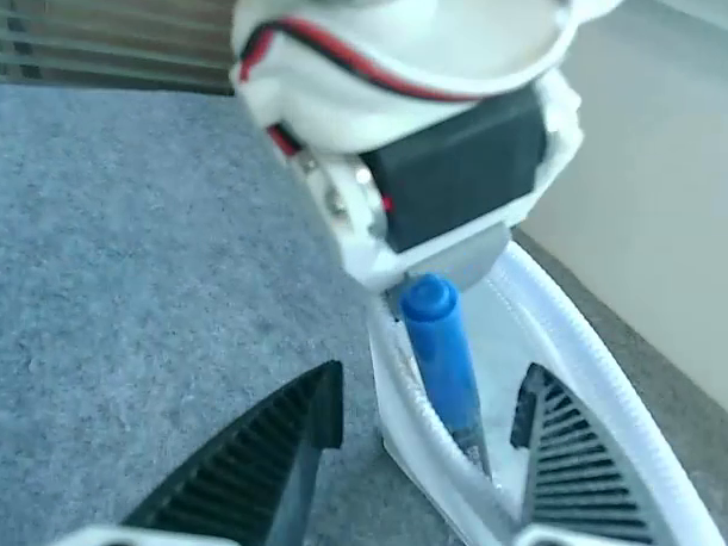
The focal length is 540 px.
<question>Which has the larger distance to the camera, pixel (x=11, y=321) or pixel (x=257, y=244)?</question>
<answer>Pixel (x=257, y=244)</answer>
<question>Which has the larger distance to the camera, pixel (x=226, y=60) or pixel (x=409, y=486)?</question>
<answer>Pixel (x=226, y=60)</answer>
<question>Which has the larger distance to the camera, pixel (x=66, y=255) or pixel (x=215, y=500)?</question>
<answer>Pixel (x=66, y=255)</answer>
